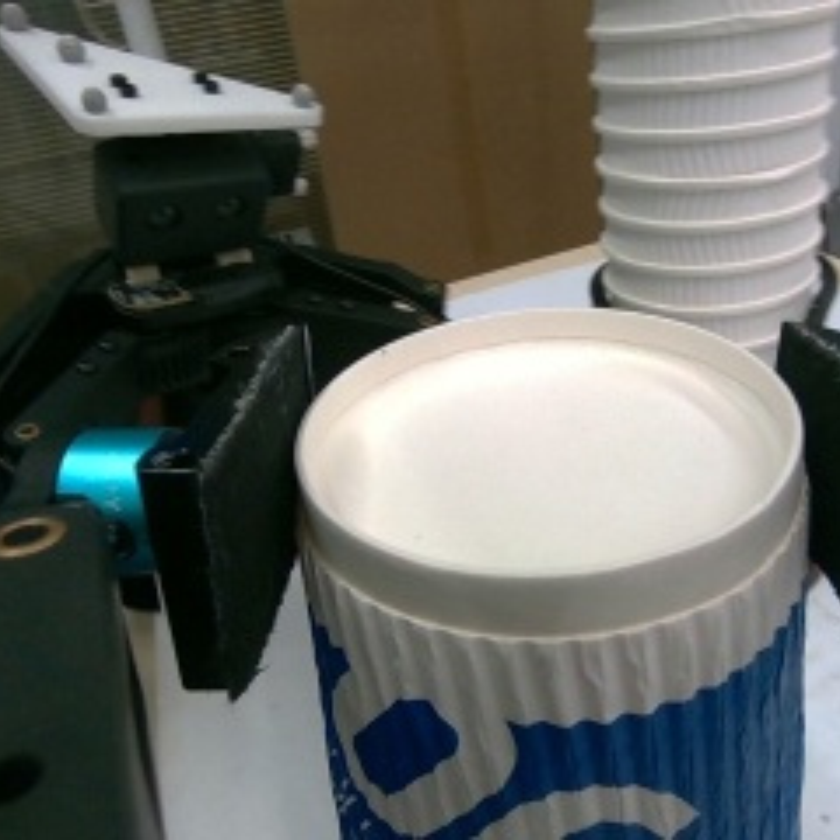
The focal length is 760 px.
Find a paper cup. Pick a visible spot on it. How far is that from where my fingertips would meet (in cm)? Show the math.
Where the fingertips would meet: at (543, 463), depth ≈ 11.2 cm
Paper cup: at (551, 453), depth ≈ 9.5 cm
Ahead = object depth - fingertip depth = 9.5 - 11.2 = -1.7 cm
Right of the fingertips ≈ 0.0 cm
Down from the fingertips ≈ -0.2 cm
Total distance = sqrt(ahead^2 + right^2 + down^2) = sqrt((-1.7)^2 + 0.0^2 + (-0.2)^2) = 1.7 cm
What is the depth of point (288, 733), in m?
0.286
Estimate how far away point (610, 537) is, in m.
0.081
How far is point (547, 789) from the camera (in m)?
0.081
